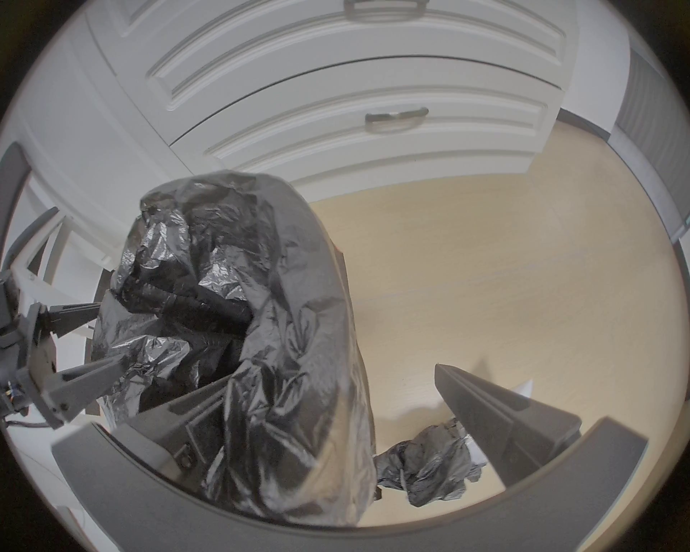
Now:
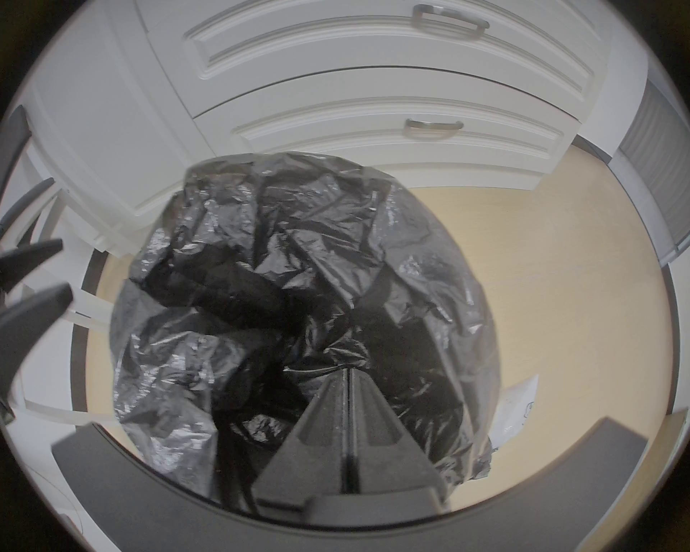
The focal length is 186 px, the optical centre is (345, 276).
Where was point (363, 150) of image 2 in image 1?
[329, 152]
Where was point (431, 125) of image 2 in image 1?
[394, 116]
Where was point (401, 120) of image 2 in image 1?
[361, 116]
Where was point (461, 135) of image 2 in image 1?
[431, 122]
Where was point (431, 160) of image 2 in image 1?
[403, 152]
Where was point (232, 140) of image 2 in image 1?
[206, 161]
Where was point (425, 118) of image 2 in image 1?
[388, 110]
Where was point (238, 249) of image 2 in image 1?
[183, 264]
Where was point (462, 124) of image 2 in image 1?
[427, 110]
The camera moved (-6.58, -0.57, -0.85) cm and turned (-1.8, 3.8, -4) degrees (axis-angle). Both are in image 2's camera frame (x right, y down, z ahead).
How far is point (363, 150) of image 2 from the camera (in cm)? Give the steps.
Same point in image 1: (329, 152)
Lens distortion: too large to triangulate
Estimated depth ≈ 30.4 cm
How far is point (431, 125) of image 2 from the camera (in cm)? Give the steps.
Same point in image 1: (394, 116)
Lens distortion: too large to triangulate
Estimated depth ≈ 25.1 cm
